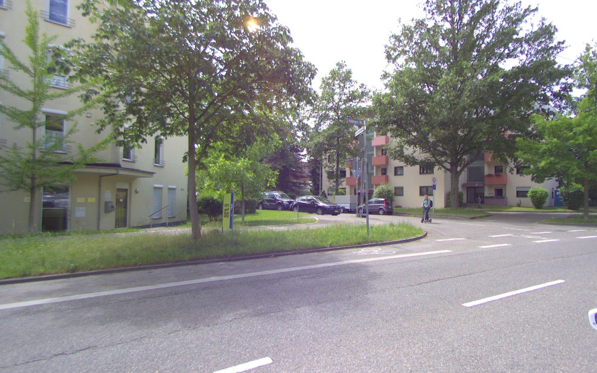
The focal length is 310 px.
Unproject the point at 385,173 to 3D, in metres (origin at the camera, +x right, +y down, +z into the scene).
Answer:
(12.30, -1.80, 43.92)

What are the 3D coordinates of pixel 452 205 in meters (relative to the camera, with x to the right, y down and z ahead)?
(15.25, 1.79, 30.56)

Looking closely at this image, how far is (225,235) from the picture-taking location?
352 inches

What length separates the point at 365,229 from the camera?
10.9 meters

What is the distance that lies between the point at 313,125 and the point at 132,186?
942 inches

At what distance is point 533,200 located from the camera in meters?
34.0

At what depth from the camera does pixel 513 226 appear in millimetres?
15740

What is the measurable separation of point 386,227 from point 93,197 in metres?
14.0

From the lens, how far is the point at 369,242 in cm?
1011

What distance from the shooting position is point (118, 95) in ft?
24.4

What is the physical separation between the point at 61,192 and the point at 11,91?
199 inches

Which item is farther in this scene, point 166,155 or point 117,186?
point 166,155

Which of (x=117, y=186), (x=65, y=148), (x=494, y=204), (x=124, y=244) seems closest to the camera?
(x=124, y=244)

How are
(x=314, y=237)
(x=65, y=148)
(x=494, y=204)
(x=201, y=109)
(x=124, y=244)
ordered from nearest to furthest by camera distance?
(x=124, y=244)
(x=201, y=109)
(x=314, y=237)
(x=65, y=148)
(x=494, y=204)

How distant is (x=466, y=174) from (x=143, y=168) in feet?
131

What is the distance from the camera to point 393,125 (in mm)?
35541

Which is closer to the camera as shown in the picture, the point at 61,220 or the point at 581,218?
the point at 61,220

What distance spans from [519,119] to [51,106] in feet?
102

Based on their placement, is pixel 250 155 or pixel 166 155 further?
pixel 166 155

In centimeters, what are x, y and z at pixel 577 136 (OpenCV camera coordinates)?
(1654, -282, 1820)

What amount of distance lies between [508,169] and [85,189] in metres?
42.9

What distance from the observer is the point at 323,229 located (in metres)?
10.7

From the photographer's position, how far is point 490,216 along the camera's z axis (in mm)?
23685
